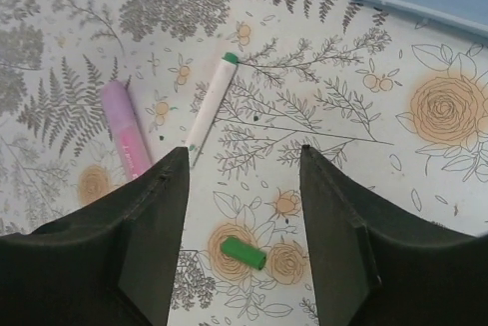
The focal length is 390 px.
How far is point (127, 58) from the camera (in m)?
0.356
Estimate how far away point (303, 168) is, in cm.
13.6
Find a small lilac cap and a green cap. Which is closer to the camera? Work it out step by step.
Small lilac cap: at (115, 99), depth ≈ 33.0 cm
Green cap: at (233, 246), depth ≈ 27.1 cm
Compare the depths: 27.1 < 33.0
Closer to the camera: green cap
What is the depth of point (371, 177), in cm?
24.7
